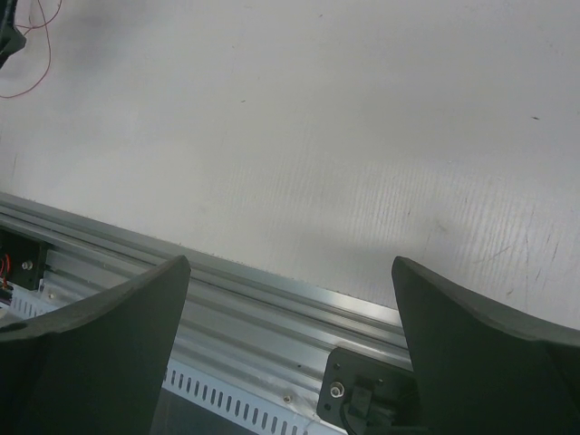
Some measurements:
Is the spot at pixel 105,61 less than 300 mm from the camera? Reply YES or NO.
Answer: NO.
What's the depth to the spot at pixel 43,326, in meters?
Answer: I'd say 0.074 m.
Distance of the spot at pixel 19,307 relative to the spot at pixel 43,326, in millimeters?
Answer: Estimated: 553 mm.
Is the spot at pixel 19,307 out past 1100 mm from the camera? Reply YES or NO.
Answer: NO.
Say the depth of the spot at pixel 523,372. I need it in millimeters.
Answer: Its depth is about 65 mm.
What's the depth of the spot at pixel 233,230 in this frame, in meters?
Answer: Somewhere near 0.376 m.
